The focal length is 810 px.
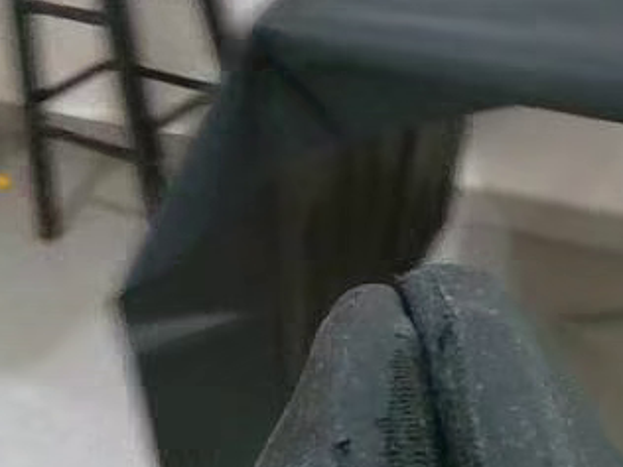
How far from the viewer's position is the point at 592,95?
0.341 meters

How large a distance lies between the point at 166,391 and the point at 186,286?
7.3 centimetres

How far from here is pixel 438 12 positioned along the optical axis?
0.397 metres

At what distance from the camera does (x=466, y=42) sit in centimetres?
36.9

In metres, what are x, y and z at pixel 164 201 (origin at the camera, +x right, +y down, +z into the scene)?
(-0.077, -0.017, 0.433)

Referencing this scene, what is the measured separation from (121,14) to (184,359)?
727 mm

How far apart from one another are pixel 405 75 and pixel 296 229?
5.45 inches

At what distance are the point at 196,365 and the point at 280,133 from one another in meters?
0.157

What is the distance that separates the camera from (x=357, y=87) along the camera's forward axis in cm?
38.5

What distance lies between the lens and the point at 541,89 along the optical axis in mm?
349

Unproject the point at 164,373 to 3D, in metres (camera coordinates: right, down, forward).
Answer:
(-0.085, 0.081, 0.477)

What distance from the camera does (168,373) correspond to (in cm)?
47.8

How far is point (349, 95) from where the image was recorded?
38.8cm

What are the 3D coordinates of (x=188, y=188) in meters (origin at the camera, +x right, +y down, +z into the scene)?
(-0.064, -0.024, 0.425)

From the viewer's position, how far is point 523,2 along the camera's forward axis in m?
0.403

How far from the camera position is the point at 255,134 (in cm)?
42.0
